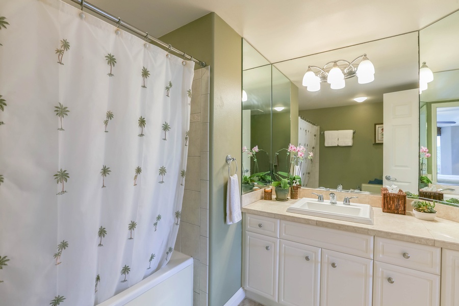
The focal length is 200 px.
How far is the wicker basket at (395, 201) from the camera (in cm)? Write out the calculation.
Edge pixels: (399, 189), (399, 214)
Real span ≈ 20.9 cm
Apparent span = 214 − 189 = 25 px
Distance = focal length × real span / apparent span = 200 × 20.9 / 25 = 167.2 cm
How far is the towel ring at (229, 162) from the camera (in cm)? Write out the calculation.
Edge pixels: (226, 155), (230, 175)
Real span ≈ 16.7 cm
Apparent span = √((230 − 226)² + (175 − 155)²) = 20 px
Distance = focal length × real span / apparent span = 200 × 16.7 / 20 = 167.0 cm
